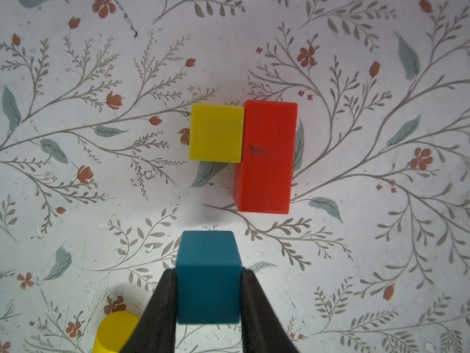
<question>How much jaw opening does the skewed top yellow cube @ (216, 134) require? (in cm)</question>
<answer>2.9 centimeters</answer>
<question>ok so the yellow cylinder and the skewed top yellow cube @ (216, 134), which one is further away from the camera in this shot</question>
<answer>the yellow cylinder</answer>
<question>Hey, how wide's the blue cube @ (208, 266)? (in cm)</question>
<answer>2.7 centimeters</answer>
